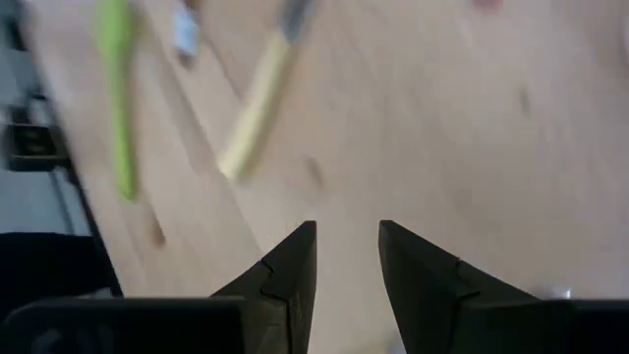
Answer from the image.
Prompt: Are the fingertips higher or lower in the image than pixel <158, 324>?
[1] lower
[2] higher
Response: 2

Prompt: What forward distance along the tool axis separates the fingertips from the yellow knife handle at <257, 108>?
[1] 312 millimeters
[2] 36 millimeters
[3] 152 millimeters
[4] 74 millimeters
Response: 3

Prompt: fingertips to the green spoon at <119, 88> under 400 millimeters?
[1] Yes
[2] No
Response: 1

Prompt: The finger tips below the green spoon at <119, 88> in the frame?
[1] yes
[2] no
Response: 1

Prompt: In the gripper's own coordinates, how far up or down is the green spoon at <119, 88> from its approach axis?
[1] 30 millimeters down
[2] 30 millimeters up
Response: 2

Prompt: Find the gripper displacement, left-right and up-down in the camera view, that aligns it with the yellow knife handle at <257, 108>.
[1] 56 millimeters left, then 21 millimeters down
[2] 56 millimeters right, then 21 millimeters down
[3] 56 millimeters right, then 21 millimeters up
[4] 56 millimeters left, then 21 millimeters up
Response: 4

